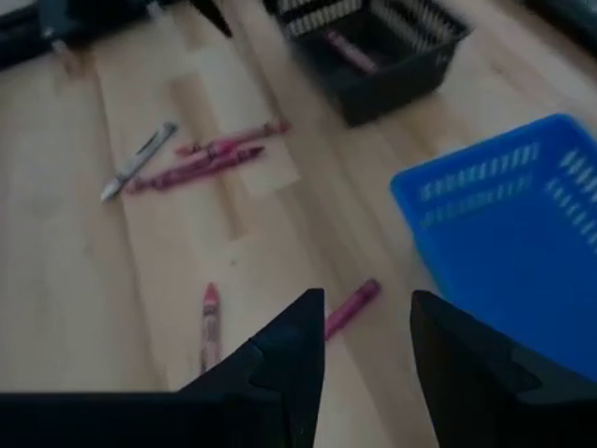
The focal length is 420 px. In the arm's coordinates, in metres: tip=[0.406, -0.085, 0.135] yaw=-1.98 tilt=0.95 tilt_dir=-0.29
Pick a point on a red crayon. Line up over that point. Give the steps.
Red crayon: pixel (367, 292)
Where the gripper would land: (392, 412)
Offset right in the picture ≈ -0.009 m
Offset up in the picture ≈ 0.067 m
Picture right, in the arm's axes = (cos(yaw), sin(yaw)) = (cos(-1.98), sin(-1.98)) = (-0.398, -0.917)
Picture up, in the arm's axes = (-sin(yaw), cos(yaw)) = (0.917, -0.398)
Move = offset right × picture right + offset up × picture up = -0.009 × (-0.398, -0.917) + 0.067 × (0.917, -0.398) = (0.065, -0.018) m
Target = tip + move = (0.406, -0.085) + (0.065, -0.018) = (0.471, -0.103) m
Length of the move = √(0.065² + (-0.018)²) = 0.067 m
Lined up before moving (within 0.02 m)? 0.067 ≥ 0.02, so no
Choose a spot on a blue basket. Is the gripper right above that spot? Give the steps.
Blue basket: pixel (558, 256)
Where the gripper would land: (392, 412)
Offset right in the picture ≈ 0.106 m
Offset up in the picture ≈ 0.084 m
Picture right, in the arm's axes = (cos(yaw), sin(yaw)) = (cos(-1.98), sin(-1.98)) = (-0.398, -0.917)
Picture up, in the arm's axes = (-sin(yaw), cos(yaw)) = (0.917, -0.398)
Move = offset right × picture right + offset up × picture up = 0.106 × (-0.398, -0.917) + 0.084 × (0.917, -0.398) = (0.035, -0.131) m
Target = tip + move = (0.406, -0.085) + (0.035, -0.131) = (0.441, -0.216) m
Length of the move = √(0.035² + (-0.131)²) = 0.136 m
Lined up (within 0.02 m)? 0.136 ≥ 0.02, so no
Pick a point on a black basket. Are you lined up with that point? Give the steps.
Black basket: pixel (407, 32)
Where the gripper would land: (392, 412)
Offset right in the picture ≈ 0.036 m
Offset up in the picture ≈ 0.297 m
Picture right, in the arm's axes = (cos(yaw), sin(yaw)) = (cos(-1.98), sin(-1.98)) = (-0.398, -0.917)
Picture up, in the arm's axes = (-sin(yaw), cos(yaw)) = (0.917, -0.398)
Move = offset right × picture right + offset up × picture up = 0.036 × (-0.398, -0.917) + 0.297 × (0.917, -0.398) = (0.258, -0.151) m
Target = tip + move = (0.406, -0.085) + (0.258, -0.151) = (0.664, -0.236) m
Length of the move = √(0.258² + (-0.151)²) = 0.299 m
Lined up (within 0.02 m)? 0.299 ≥ 0.02, so no
